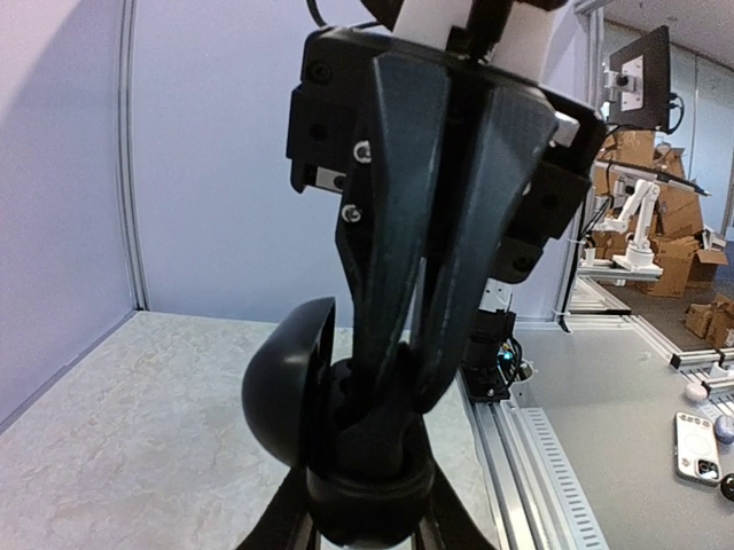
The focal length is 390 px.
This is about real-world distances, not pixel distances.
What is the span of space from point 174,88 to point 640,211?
149.5 centimetres

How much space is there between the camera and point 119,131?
2.428 ft

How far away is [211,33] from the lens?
687mm

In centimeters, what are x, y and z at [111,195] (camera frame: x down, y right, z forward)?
(-16.9, -57.2, 75.1)

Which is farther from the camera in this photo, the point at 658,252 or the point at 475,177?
the point at 658,252

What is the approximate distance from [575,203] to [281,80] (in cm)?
74.0

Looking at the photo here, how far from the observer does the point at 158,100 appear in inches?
29.00

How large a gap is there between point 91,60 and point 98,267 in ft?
1.473

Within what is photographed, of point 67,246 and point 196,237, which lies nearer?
point 67,246

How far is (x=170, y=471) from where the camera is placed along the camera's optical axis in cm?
40.8

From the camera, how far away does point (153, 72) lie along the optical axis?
71.6cm

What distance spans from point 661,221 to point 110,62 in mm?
4395

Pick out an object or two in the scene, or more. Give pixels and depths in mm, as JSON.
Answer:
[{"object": "glossy black oval charging case", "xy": [289, 389], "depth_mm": 61}]

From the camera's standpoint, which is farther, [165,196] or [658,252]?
[658,252]

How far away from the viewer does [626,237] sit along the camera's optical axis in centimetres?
123.7

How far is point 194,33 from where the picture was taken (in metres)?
0.686

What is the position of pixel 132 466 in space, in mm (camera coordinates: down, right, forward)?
(255, -299, 401)

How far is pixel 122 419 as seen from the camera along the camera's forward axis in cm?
47.9
